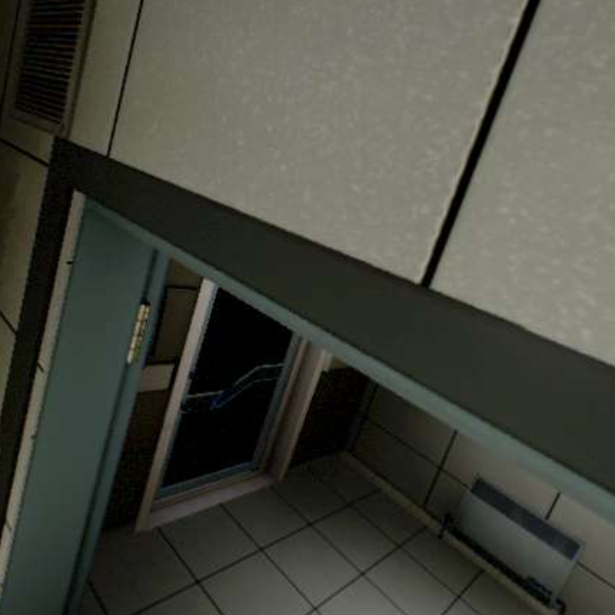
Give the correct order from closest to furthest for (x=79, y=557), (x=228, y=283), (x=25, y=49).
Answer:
1. (x=228, y=283)
2. (x=25, y=49)
3. (x=79, y=557)

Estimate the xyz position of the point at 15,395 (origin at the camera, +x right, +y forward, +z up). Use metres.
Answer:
(-0.81, 1.28, -0.24)

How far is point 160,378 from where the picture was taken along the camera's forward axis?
8.16ft

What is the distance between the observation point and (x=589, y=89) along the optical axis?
405mm

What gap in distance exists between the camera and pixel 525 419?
42cm

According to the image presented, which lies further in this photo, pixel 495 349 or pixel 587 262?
pixel 495 349

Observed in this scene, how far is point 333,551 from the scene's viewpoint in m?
3.24

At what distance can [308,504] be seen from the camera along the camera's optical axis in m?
3.64

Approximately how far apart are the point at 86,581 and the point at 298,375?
218cm

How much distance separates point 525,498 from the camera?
339cm

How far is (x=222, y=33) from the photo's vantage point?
0.75 m

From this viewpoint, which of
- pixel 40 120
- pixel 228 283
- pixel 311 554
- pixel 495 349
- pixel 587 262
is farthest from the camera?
pixel 311 554

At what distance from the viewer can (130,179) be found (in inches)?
35.7

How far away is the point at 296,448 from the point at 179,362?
1.69 metres

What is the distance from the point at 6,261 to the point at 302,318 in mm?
1227

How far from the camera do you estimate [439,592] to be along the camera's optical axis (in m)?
3.18

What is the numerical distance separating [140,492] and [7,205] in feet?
6.48

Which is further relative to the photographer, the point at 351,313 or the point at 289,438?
the point at 289,438

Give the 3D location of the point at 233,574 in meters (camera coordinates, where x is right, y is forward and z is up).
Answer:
(-0.44, 2.79, -1.60)

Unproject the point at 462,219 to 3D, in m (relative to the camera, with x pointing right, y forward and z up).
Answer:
(0.16, 0.48, 0.09)

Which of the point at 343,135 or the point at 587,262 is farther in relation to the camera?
the point at 343,135

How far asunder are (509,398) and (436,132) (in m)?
0.29

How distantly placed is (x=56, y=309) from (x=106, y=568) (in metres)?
2.07
